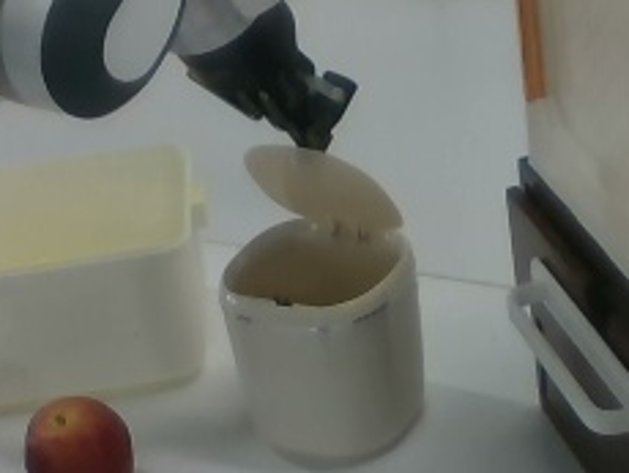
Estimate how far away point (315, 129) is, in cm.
109.9
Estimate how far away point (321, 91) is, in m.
1.053
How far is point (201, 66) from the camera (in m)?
1.016
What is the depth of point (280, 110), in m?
1.082
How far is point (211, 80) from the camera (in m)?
1.029
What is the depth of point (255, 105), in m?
1.094
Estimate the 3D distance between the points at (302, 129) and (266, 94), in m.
0.058
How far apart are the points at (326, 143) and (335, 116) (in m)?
0.087
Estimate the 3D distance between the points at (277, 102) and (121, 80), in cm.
20.5
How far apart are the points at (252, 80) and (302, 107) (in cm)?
7.9
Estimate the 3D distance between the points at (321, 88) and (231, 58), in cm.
7.2
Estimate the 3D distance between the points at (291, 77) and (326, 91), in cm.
2.6
